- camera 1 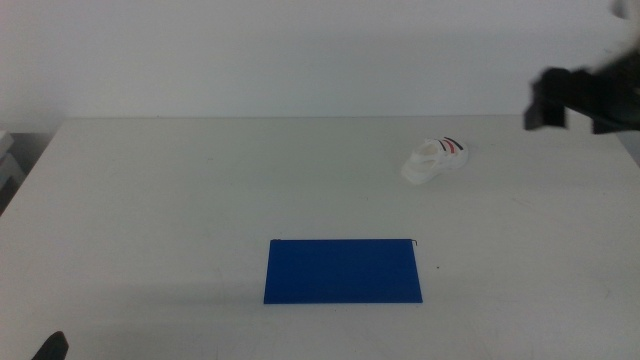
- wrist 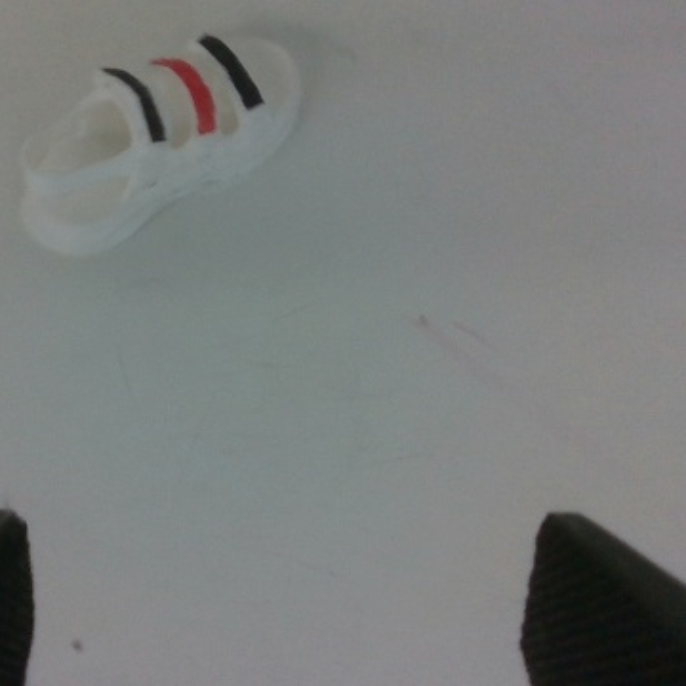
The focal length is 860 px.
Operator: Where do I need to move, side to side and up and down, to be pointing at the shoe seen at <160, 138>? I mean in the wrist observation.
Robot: You point straight at the shoe seen at <160, 138> after moving 1.4 inches left and 1.1 inches up.
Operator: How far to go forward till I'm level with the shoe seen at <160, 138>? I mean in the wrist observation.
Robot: Counting only the direction the gripper points, the shoe seen at <160, 138> is ahead of the jaw tips by 9.4 inches.
